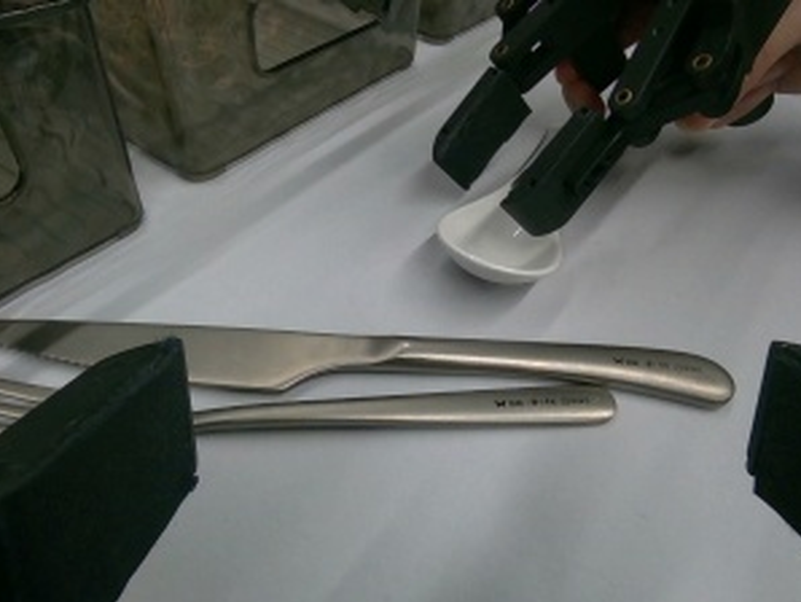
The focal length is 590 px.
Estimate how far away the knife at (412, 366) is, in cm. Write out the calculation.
True size ≈ 21.9 cm
Edges: (10, 347), (733, 382)
Size in pixels = √((733 - 10)² + (382 - 347)²) = 724 px
Distance = focal length · true size / size in pixels = 590 · 21.9 / 724 = 17.8 cm
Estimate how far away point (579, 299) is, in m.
0.21
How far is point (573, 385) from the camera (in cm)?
18.0
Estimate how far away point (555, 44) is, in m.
0.21
